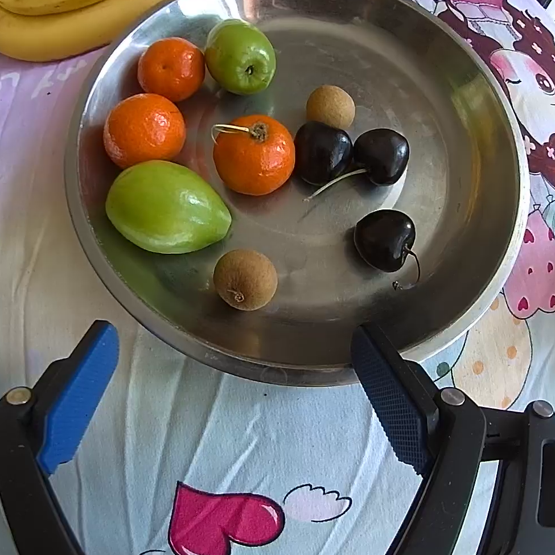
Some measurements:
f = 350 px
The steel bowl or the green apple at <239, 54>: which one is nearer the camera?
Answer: green apple
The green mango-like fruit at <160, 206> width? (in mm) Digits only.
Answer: 52
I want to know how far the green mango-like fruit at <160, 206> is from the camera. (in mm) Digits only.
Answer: 140
